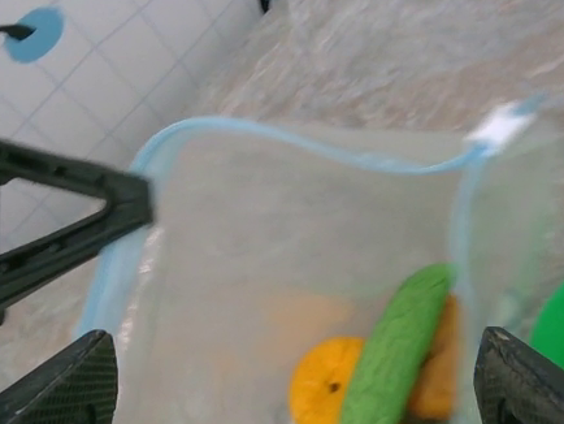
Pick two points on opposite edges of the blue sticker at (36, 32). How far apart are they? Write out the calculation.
Real size: about 8.6 cm
Edge pixels: (11, 58), (59, 10)
Apparent size = sqrt((59 - 11)^2 + (58 - 10)^2) = 68 px
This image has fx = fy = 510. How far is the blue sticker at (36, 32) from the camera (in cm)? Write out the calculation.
Distance = focal length * real size / apparent size = 510 * 8.6 / 68 = 64.5 cm
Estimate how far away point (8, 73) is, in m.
0.626
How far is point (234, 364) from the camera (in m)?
0.434
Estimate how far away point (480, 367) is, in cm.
9.3
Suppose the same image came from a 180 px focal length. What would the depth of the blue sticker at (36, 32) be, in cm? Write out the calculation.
Distance = focal length * real size / apparent size = 180 * 8.6 / 68 = 22.8 cm
